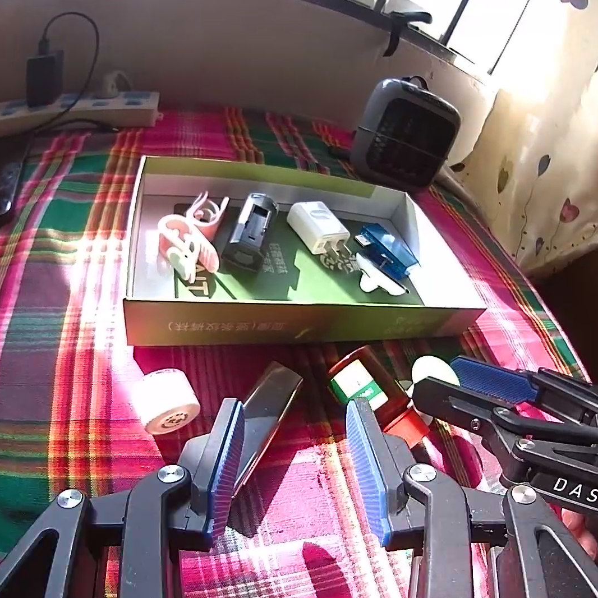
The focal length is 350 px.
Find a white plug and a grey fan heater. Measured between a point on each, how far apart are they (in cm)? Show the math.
White plug: at (320, 223), depth ≈ 24.8 cm
Grey fan heater: at (405, 133), depth ≈ 34.1 cm
Difference across the image ≈ 17.8 cm
Depth difference = 34.1 - 24.8 = 9.3 cm
Straight-line distance = sqrt(difference across the image^2 + depth difference^2) = sqrt(17.8^2 + 9.3^2) = 20.1 cm
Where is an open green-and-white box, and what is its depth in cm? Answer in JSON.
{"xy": [294, 323], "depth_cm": 18.0}
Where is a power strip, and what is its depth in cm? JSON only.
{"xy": [116, 111], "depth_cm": 30.0}
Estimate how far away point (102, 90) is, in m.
0.303
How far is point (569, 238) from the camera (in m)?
0.491
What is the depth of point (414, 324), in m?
0.215
